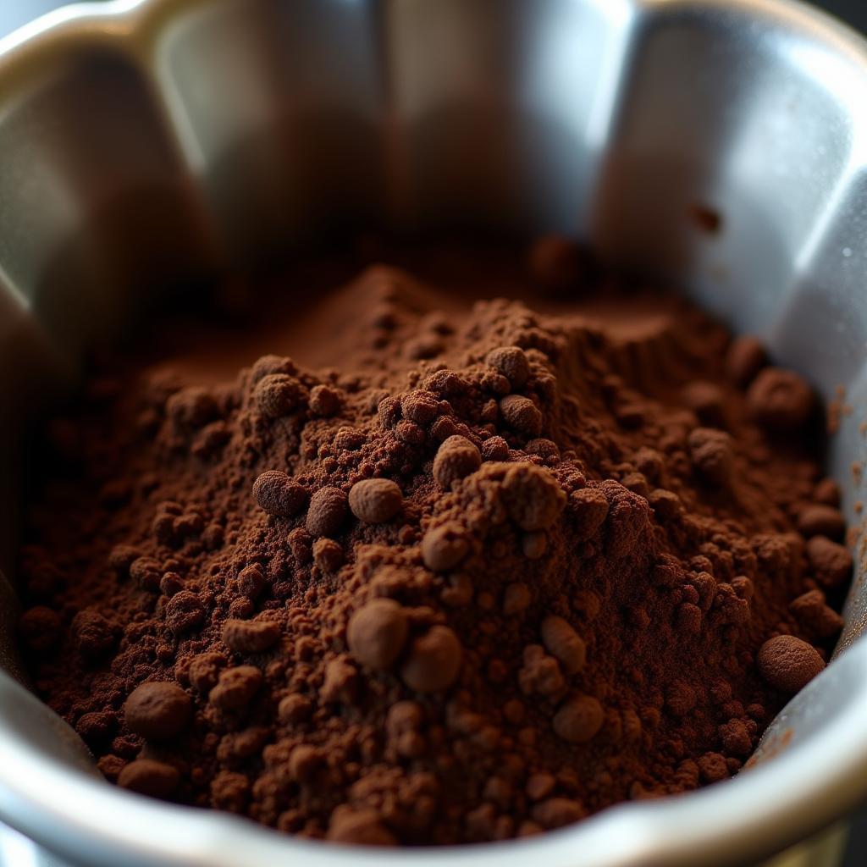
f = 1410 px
Question: How long is the reddish-brown coffee pile near column 439, row 570 from one end to the other? Give it in inches.
Answer: 3.1 inches

Question: For this image, determine the depth of the reddish-brown coffee pile near column 439, row 570. Give it in inches.
Answer: 5.0 inches

